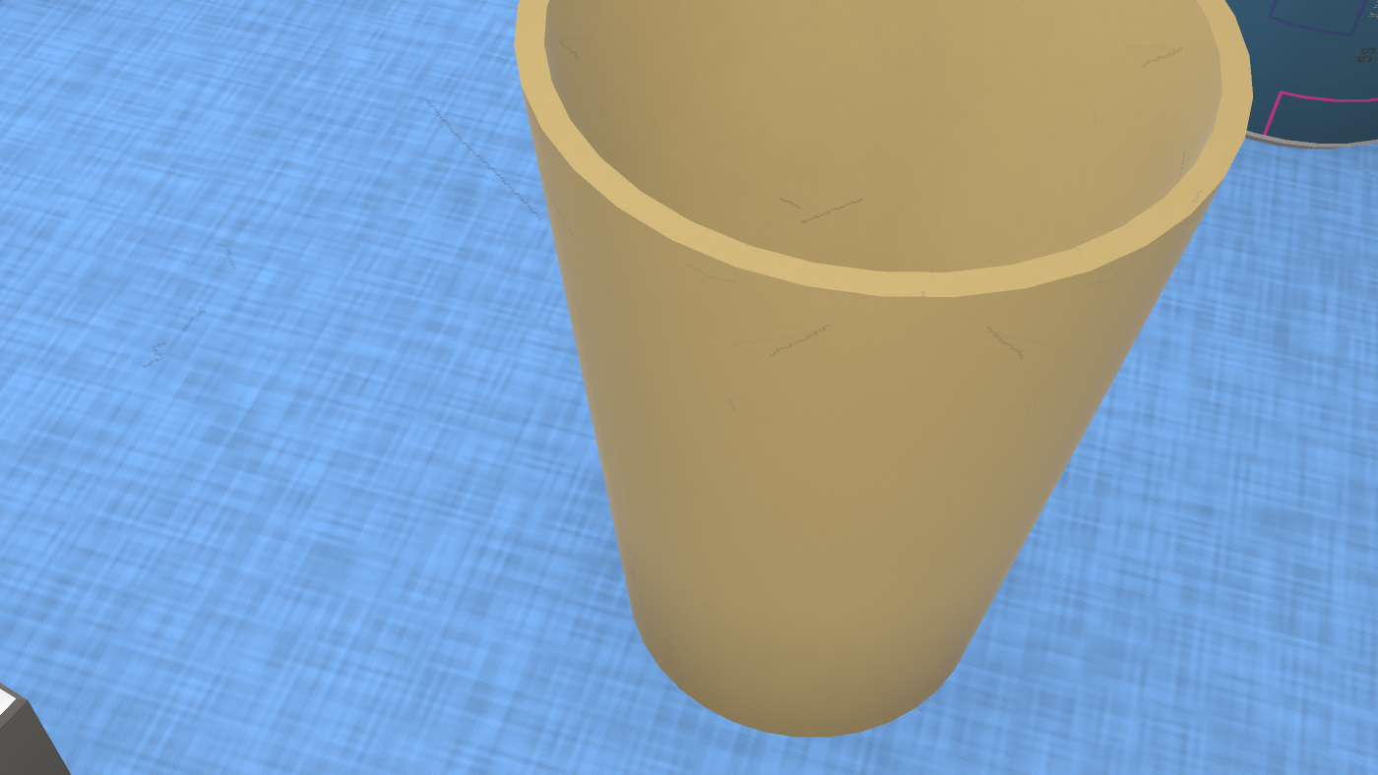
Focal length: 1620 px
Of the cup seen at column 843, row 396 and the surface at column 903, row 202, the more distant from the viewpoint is the surface at column 903, row 202.
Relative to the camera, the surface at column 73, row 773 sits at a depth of 9 inches.
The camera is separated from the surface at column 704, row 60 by 8 inches.
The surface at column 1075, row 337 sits 6 inches from the camera.
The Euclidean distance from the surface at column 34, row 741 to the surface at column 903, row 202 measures 5 inches.
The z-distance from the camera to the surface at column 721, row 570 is 8 inches.
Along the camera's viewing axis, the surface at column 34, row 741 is 8 inches out.
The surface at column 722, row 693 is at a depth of 9 inches.
